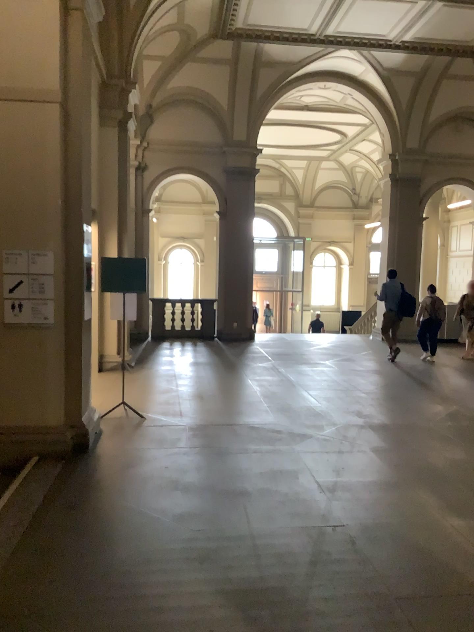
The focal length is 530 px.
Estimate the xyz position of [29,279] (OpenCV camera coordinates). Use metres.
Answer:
(-1.83, -0.27, 4.68)

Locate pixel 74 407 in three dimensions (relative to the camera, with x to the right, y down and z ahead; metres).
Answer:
(-1.50, 0.91, 4.90)

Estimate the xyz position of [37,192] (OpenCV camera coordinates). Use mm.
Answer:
(-1739, -1018, 4621)

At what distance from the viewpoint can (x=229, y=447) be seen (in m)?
4.99

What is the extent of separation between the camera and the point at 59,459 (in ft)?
15.0

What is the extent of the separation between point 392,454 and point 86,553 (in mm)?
2939

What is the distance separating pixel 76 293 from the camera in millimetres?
4836

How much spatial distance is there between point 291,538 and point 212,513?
0.59 metres

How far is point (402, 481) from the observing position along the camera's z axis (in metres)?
4.27

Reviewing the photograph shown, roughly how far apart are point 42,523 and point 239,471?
1598mm

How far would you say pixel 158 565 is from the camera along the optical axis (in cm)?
295

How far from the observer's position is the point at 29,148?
4.62 m

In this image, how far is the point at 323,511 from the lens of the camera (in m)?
3.70

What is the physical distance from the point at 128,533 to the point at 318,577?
1204mm

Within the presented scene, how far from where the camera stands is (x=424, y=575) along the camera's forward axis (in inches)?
116

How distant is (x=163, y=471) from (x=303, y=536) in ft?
4.72

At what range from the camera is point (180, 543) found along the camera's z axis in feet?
10.5
